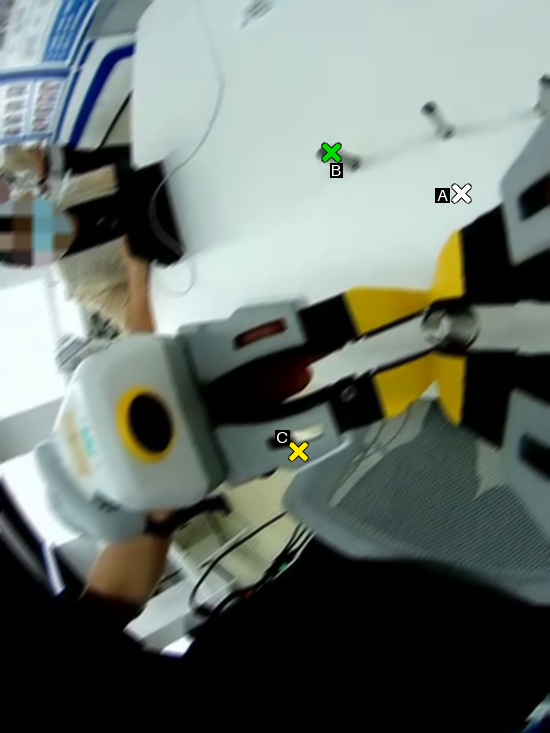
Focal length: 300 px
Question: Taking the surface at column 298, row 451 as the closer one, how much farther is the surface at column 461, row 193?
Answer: Approx. 2.3 in

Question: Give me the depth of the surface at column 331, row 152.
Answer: Approx. 8.3 in

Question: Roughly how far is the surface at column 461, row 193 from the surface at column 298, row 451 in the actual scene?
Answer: Approx. 9.7 in

